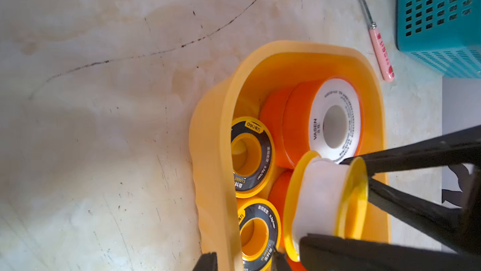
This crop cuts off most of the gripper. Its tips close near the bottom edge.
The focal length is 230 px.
Which way should you move, and how far in each direction, so you point directly at the pink-handled spoon at 379,49?
a) left: 192 mm / up: 51 mm b) right: 192 mm / up: 51 mm c) left: 192 mm / down: 51 mm d) right: 192 mm / down: 51 mm
=> b
Along the approach direction, how far is the pink-handled spoon at 379,49 past the fingertips?
a) 267 mm b) 157 mm
=> a
